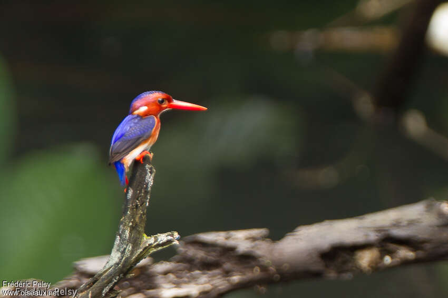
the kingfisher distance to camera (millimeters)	514
